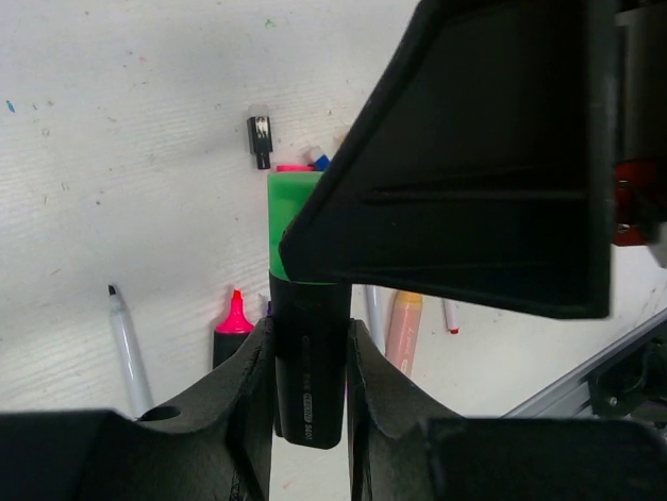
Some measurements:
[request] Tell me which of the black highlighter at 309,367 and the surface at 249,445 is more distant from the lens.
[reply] black highlighter at 309,367
